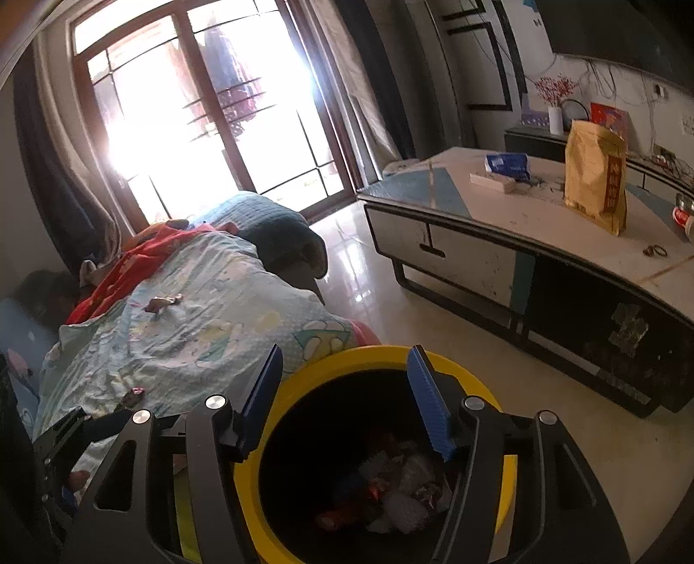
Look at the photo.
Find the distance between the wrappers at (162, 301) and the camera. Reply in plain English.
The range from the camera to the wrappers at (162, 301) is 41.0 cm.
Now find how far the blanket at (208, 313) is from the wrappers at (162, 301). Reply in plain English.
In the real scene, the wrappers at (162, 301) and the blanket at (208, 313) are separated by 14.8 cm, point to point.
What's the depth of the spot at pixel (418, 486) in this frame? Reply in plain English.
The spot at pixel (418, 486) sits 29.4 cm from the camera.
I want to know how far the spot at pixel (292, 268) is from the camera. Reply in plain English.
The z-distance from the camera to the spot at pixel (292, 268) is 98.1 cm.
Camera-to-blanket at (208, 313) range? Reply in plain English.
Relative to the camera, the blanket at (208, 313) sits at a depth of 35.7 cm.
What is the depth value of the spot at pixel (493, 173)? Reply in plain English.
The camera is separated from the spot at pixel (493, 173) by 72.1 cm.
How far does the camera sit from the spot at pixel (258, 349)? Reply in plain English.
The estimated depth of the spot at pixel (258, 349) from the camera is 27.0 cm.
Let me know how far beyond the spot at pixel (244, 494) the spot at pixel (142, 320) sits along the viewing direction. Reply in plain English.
The difference in camera distance, the spot at pixel (142, 320) minus the spot at pixel (244, 494), is 22.3 cm.
